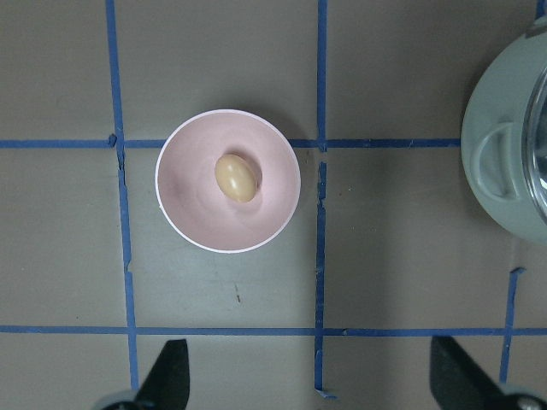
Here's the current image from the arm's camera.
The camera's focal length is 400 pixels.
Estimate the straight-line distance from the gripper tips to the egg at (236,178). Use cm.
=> approx. 29 centimetres
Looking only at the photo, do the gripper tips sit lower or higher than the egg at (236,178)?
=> lower
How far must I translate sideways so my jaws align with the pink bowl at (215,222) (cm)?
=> 8 centimetres left
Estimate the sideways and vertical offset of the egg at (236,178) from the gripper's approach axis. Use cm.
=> 6 centimetres left, 6 centimetres up
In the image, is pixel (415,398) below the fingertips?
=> yes
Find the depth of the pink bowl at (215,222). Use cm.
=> approx. 46 centimetres
